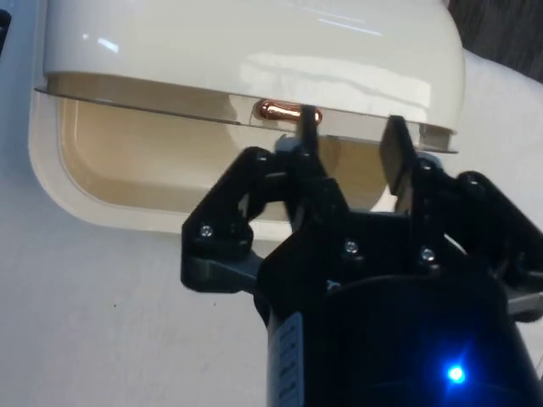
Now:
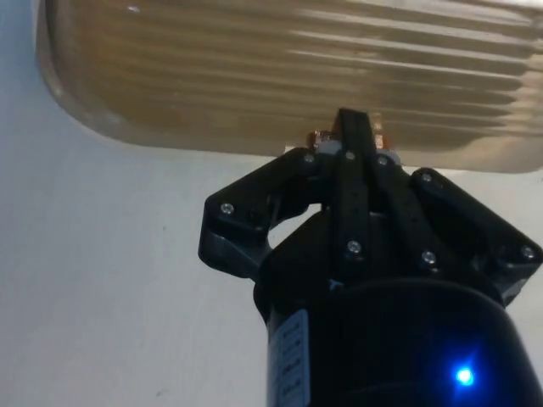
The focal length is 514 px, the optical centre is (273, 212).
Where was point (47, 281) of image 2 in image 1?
[5, 358]
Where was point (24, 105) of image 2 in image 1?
[2, 199]
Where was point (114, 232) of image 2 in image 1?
[72, 310]
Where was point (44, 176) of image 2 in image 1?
[13, 260]
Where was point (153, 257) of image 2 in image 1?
[105, 333]
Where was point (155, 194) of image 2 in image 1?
[111, 274]
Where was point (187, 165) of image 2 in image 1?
[140, 249]
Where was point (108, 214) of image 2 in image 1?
[67, 293]
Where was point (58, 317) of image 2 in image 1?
[12, 394]
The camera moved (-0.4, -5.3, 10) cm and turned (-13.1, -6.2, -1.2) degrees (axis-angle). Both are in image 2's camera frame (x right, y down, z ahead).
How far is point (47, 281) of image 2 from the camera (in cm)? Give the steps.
In image 1: (5, 358)
Lens distortion: small
Without the rotation = (5, 358) rotated by (13.1, 6.2, 1.2) degrees = (79, 228)
Parallax in y = 228 - 281 = -53 px
Pixels from centre = 228 - 212 = 16 px
Depth = (focal length · move down - pixels from centre · move ahead) / parallax = (514 · (-5.3) - 16 · 10) / (-53) = (-2724.2 - 160) / (-53) = -2884.2 / (-53) = 54.4 cm
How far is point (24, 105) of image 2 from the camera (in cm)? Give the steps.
In image 1: (2, 199)
Lens distortion: small
Without the rotation = (2, 199) rotated by (13.1, 6.2, 1.2) degrees = (64, 77)
Parallax in x = 64 - 24 = 40 px
Pixels from centre = 64 - 273 = -209 px
Depth = (focal length · move right - pixels from centre · move ahead) / parallax = (514 · (-0.4) - (-209) · 10) / 40 = (-205.6 - (-2090)) / 40 = 1884.4 / 40 = 47.1 cm
